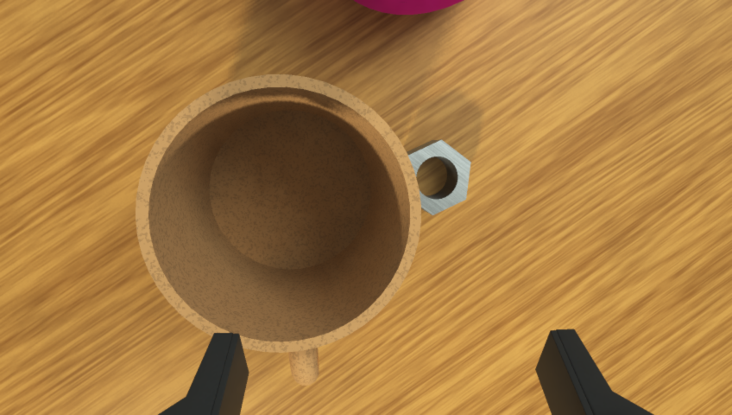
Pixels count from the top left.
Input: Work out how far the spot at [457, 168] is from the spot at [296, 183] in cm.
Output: 7.9
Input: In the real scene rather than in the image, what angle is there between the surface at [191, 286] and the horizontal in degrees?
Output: 90
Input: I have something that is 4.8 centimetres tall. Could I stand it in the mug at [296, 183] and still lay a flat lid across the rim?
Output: yes
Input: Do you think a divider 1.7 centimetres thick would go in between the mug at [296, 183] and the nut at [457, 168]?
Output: no
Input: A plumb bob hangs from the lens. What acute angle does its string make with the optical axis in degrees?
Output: 11
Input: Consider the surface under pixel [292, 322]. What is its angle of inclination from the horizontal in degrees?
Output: 90
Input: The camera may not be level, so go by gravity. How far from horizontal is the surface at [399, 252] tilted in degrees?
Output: 89
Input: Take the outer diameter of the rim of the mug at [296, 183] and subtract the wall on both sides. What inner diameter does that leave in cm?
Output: 7.9
